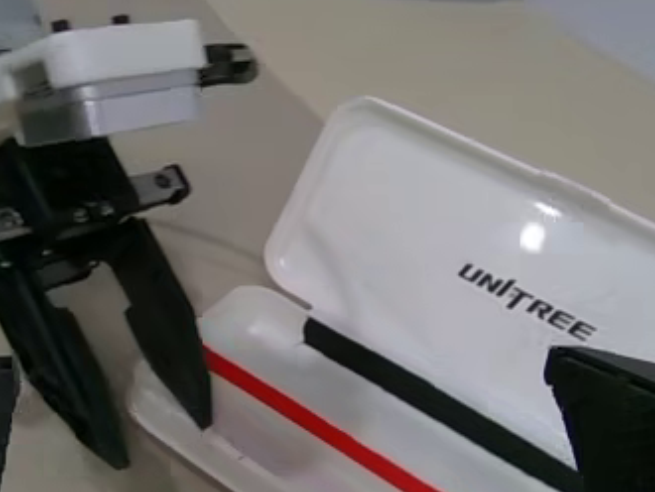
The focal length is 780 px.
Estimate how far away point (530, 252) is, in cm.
28.2
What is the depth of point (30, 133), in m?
0.204
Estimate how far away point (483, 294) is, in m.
0.289
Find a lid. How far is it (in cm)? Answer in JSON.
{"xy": [461, 258], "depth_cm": 29.3}
